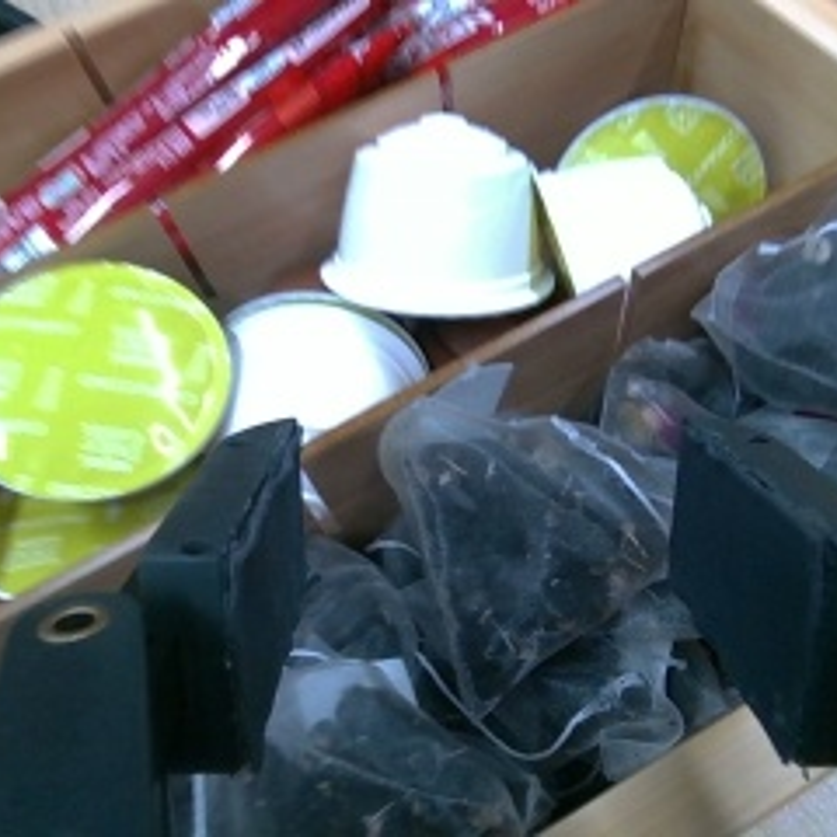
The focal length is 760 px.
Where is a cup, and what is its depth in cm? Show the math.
Position in the image: (437, 256)
Edges: (437, 116), (437, 315)
Apparent span = 315 - 116 = 199 px
Actual span ≈ 4.3 cm
Depth = focal length · actual span / apparent span = 760 · 4.3 / 199 = 16.4 cm
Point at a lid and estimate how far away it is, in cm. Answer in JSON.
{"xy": [85, 374], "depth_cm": 14.6}
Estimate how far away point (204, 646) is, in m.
0.064
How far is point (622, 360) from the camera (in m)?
0.152
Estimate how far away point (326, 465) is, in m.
0.131
